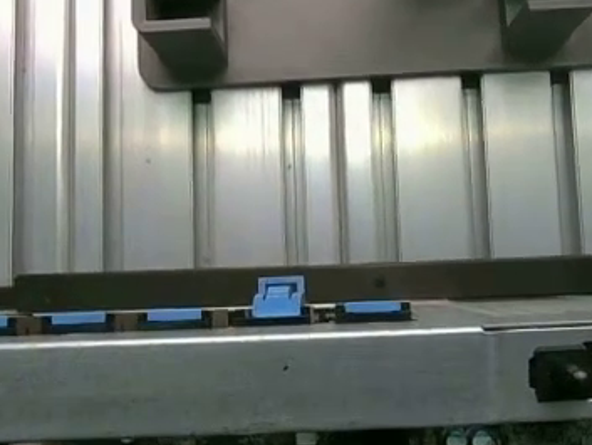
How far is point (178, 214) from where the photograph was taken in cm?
29.1

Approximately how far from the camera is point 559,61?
282mm

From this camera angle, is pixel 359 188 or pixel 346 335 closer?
pixel 346 335

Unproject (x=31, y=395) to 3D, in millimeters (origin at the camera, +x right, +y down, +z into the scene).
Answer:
(-46, 30, 117)

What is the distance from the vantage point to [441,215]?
282 millimetres

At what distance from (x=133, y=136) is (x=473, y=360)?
219 mm

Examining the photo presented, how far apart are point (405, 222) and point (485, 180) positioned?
0.040m

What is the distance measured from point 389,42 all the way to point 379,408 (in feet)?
0.684

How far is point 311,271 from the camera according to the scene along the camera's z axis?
0.268m

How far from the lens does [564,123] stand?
0.285m

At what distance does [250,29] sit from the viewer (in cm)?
29.2

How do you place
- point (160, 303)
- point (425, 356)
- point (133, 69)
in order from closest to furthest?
point (425, 356) → point (160, 303) → point (133, 69)

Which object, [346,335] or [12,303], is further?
[12,303]

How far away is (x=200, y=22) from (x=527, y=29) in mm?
131

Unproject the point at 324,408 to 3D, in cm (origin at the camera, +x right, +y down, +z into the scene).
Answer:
(0.5, 3.2, 11.4)

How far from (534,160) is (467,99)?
0.040 metres

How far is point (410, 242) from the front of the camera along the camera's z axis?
0.282 m

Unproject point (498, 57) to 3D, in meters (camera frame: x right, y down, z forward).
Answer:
(0.089, -0.072, 0.284)

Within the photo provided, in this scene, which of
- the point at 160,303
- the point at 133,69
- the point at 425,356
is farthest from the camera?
the point at 133,69

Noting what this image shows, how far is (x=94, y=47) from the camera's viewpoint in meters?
0.301

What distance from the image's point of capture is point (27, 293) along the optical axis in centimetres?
27.8

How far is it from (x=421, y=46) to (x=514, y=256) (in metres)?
0.100

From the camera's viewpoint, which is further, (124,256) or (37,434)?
(124,256)
